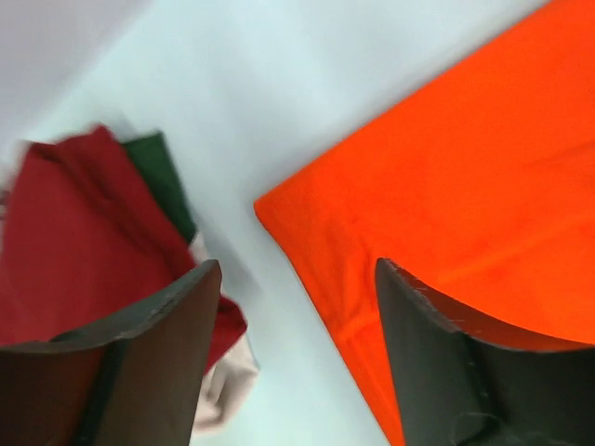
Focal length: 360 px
the point at (x=45, y=242) z distance from camera: 0.238 m
point-to-point distance the point at (x=367, y=112)–the point at (x=45, y=242): 0.228 m
the point at (x=138, y=122) distance from lens: 0.302 m
